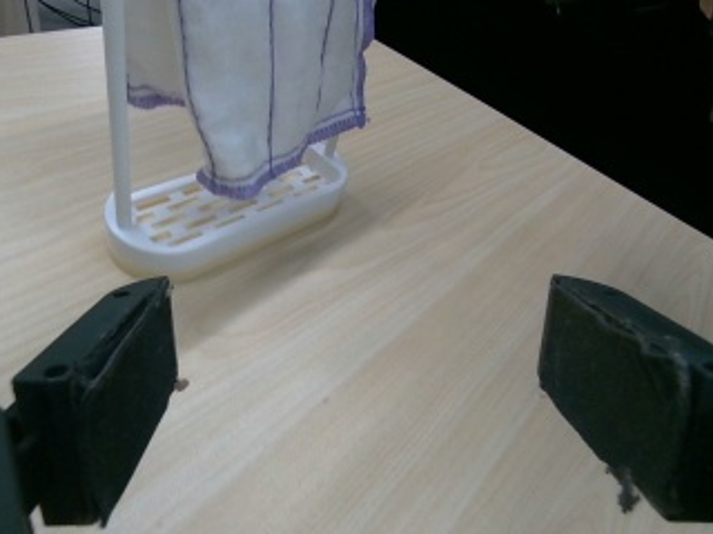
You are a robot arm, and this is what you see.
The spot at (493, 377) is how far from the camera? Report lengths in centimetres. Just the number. 28.4
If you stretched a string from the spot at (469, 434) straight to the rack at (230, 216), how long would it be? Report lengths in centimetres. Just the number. 18.4
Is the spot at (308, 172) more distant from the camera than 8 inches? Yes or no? Yes
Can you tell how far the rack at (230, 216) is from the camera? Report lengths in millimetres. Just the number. 294
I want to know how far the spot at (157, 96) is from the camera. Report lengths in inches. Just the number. 8.4
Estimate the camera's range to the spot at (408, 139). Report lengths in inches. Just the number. 17.6
